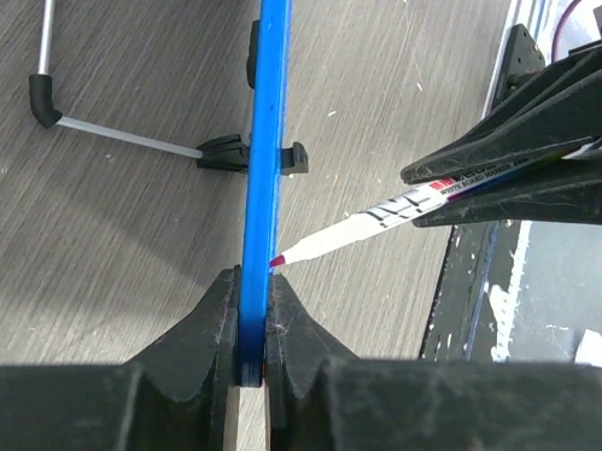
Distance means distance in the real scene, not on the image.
### Any idea how far pixel (527, 294) is from pixel (139, 100)?
Roughly 47.2 cm in a straight line.

### Tell me the distance from the viewpoint to pixel (263, 223).
11.8 cm, roughly.

### How far from pixel (404, 315) is pixel (263, 223)?
Somewhere around 34.2 cm.

### depth of pixel (335, 420)
Approximately 3.7 cm.

### Which object has the greater depth, pixel (210, 227) or pixel (527, 294)?
That would be pixel (527, 294).

### 20 cm — is pixel (404, 315) closer than that to the camera? Write 1 for yes and 0 for no.
0

### Need depth of pixel (153, 148) from the camera.
It's about 29.3 cm away.

